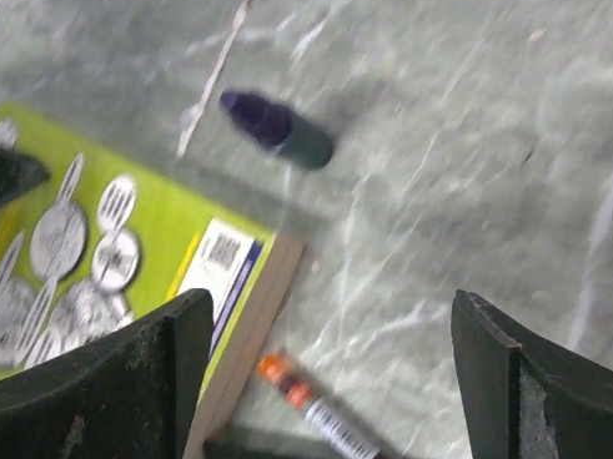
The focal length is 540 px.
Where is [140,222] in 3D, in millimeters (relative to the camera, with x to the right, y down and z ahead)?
(-71, -3, 239)

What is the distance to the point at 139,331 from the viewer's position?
0.379ft

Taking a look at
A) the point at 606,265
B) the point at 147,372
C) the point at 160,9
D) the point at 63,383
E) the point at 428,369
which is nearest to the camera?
the point at 63,383

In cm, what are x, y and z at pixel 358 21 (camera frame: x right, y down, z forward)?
(2.3, -8.9, 23.2)

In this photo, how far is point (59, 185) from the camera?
0.879 ft

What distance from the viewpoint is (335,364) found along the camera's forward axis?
0.211 m

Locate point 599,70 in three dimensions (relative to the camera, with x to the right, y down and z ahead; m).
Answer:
(0.102, -0.056, 0.181)

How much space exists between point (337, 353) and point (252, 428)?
0.049 m

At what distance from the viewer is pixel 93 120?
0.302 meters

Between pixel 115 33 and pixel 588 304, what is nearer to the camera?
pixel 588 304

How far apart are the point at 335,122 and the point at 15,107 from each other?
17.8 cm

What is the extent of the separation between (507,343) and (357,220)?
0.406 feet

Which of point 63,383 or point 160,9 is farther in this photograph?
point 160,9

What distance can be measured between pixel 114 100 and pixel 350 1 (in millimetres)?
138

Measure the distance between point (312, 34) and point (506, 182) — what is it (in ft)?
0.364

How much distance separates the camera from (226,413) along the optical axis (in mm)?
226

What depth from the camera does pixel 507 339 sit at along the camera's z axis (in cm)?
9.9

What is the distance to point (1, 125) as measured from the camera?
0.975 ft

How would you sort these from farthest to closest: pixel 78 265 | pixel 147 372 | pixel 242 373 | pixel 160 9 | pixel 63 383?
1. pixel 160 9
2. pixel 78 265
3. pixel 242 373
4. pixel 147 372
5. pixel 63 383

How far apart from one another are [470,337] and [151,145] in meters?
0.206

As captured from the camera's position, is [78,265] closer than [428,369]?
No

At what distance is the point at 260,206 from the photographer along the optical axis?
24.0 centimetres

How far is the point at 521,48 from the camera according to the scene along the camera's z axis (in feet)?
0.642
